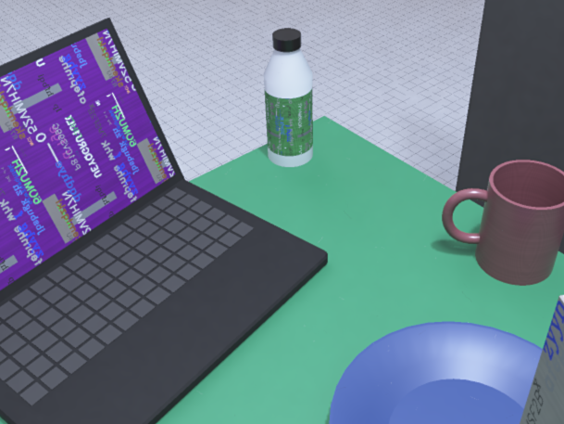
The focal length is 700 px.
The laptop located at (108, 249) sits 68.0 centimetres from the camera.
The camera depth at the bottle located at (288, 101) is 74.1 centimetres.
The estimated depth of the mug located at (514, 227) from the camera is 60.3 centimetres.
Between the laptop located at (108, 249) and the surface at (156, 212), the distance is 6.7 centimetres.
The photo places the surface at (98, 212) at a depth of 69.5 centimetres.
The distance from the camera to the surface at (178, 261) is 66.2 centimetres.
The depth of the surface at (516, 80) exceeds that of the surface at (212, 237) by 33.4 centimetres.
